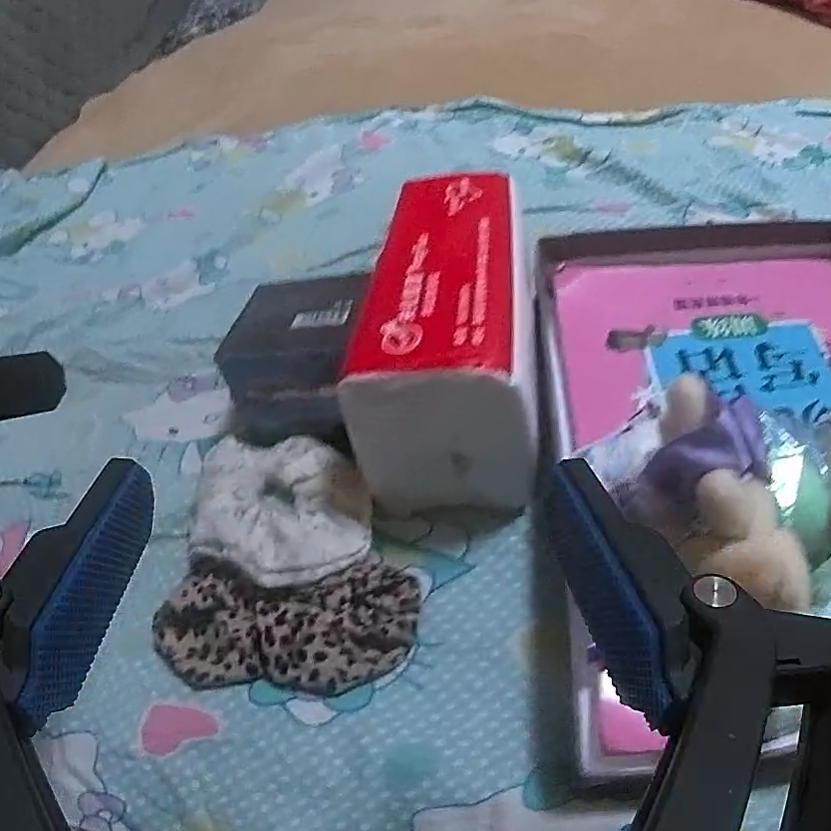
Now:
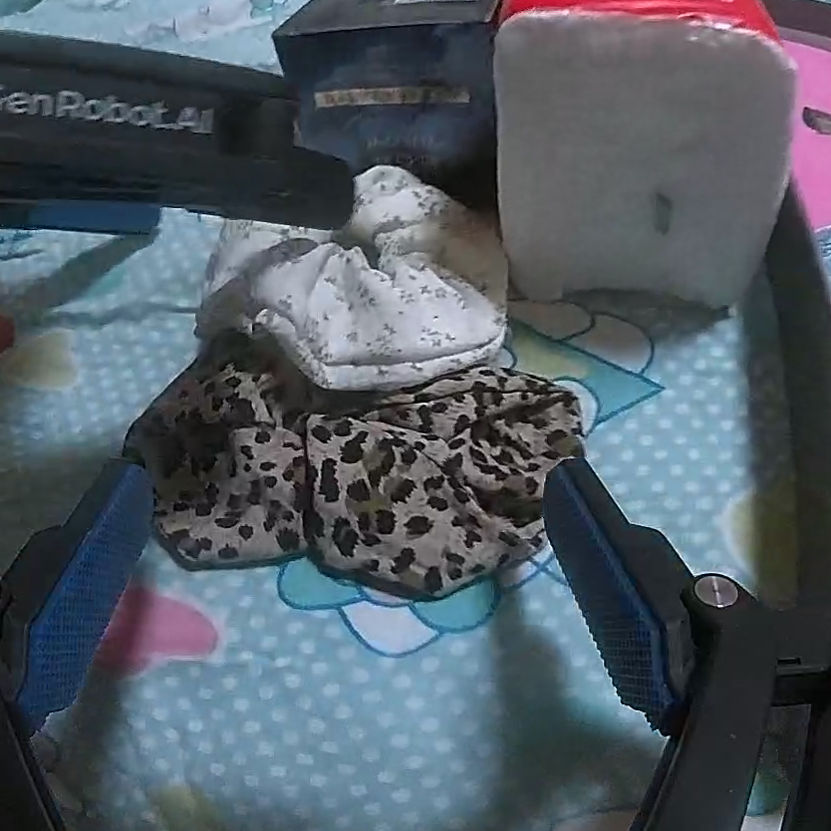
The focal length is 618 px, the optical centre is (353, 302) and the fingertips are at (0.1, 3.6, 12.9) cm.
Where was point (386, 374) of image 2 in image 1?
[296, 577]
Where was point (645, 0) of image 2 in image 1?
[422, 356]
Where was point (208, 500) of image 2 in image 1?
[205, 651]
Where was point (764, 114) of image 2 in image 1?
[504, 413]
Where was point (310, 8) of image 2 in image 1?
[238, 327]
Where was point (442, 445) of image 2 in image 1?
[330, 613]
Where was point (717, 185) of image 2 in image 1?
[489, 450]
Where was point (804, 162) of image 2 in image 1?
[596, 387]
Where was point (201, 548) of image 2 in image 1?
[204, 677]
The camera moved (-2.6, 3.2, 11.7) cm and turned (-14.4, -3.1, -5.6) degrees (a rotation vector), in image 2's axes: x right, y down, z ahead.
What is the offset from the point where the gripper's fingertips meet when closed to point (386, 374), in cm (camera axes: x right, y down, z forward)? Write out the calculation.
In image 1: (296, 577)
Lens distortion: too large to triangulate
Depth by eye ≈ 14.4 cm
Right of the camera = (x - centre x) × depth / focal length = (386 - 353) × 14.4 / 618 = 0.8 cm
Down from the camera = (y - centre y) × depth / focal length = (374 - 302) × 14.4 / 618 = 1.7 cm
From the fingertips = (right, down, depth) - fingertips = (0.8, 1.7, 14.4) - (0.1, 3.6, 12.9) = (0.7, -1.9, 1.5) cm
If I closed now, would that point be between the fingertips? no
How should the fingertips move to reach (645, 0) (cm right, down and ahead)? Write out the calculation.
In image 1: (422, 356)
Lens distortion: too large to triangulate
Depth by eye ≈ 11.6 cm
Right of the camera ≈ 6.6 cm
Down from the camera ≈ -6.8 cm
From the fingertips = (right, down, depth) - fingertips = (6.6, -6.8, 11.6) - (0.1, 3.6, 12.9) = (6.5, -10.4, -1.3) cm
If I closed now, would that point be between the fingertips? no
